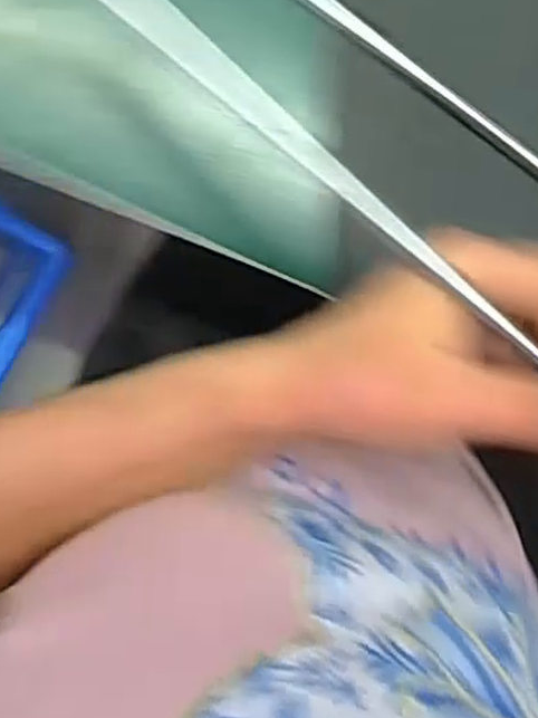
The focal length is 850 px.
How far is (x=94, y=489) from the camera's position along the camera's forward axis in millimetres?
328

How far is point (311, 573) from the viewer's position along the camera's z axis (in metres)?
0.283

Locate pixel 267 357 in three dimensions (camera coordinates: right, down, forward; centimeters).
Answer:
(-0.1, -0.1, 28.2)

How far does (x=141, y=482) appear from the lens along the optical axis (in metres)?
0.334

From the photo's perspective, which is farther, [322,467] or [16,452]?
[322,467]

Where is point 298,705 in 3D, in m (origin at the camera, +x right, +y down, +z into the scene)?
(0.008, 0.091, 0.247)

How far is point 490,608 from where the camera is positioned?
11.97 inches

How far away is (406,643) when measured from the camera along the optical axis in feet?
0.915

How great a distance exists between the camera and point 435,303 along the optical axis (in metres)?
0.263

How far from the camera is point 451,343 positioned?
0.871 ft

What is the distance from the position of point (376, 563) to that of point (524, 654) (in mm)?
53

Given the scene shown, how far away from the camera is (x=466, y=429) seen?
266 mm

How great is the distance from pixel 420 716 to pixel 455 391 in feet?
0.299

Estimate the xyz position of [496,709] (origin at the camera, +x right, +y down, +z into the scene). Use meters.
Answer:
(0.066, 0.100, 0.268)

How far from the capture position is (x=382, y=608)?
0.944 ft

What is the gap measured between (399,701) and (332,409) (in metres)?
0.083

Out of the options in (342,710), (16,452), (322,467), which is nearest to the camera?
(342,710)

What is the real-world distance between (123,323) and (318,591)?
1.258 ft

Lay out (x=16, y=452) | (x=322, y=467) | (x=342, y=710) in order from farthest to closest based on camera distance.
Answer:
(x=322, y=467), (x=16, y=452), (x=342, y=710)

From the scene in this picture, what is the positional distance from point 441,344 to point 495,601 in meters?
0.101

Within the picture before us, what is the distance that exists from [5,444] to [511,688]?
186 millimetres
